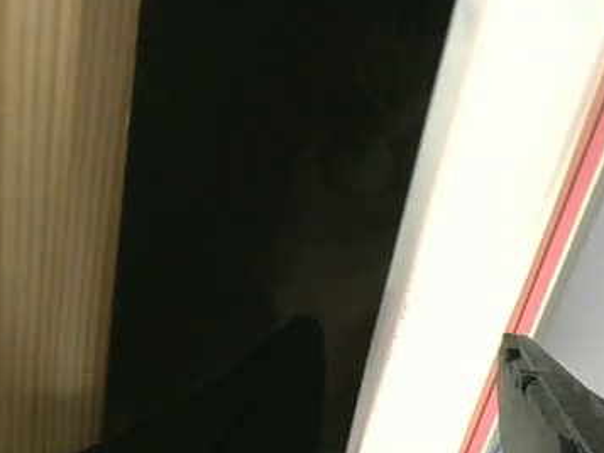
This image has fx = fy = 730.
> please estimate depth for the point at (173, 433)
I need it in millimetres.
I'd say 90 millimetres.
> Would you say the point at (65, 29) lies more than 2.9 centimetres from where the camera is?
yes
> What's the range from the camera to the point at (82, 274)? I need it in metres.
That's 0.073 metres.
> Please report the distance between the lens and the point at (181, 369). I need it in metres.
About 0.129 metres.
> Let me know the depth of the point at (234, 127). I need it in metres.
That's 0.117 metres.
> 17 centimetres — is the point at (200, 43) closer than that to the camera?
yes
